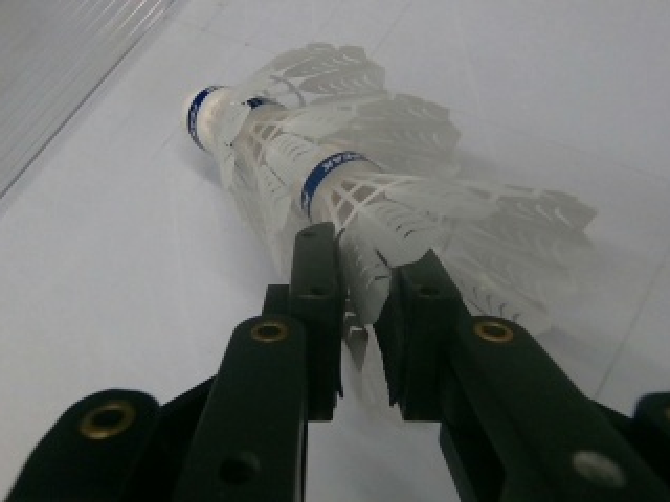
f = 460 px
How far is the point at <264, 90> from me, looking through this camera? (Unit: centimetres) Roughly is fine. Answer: 16 cm
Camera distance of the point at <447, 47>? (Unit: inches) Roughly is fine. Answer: 7 in
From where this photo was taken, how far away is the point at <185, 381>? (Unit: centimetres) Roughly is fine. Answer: 15 cm
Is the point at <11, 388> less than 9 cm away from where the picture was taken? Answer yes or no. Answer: no
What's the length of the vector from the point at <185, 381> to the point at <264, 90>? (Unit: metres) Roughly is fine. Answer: 0.10 m
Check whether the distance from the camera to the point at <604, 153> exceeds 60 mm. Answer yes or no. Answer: yes
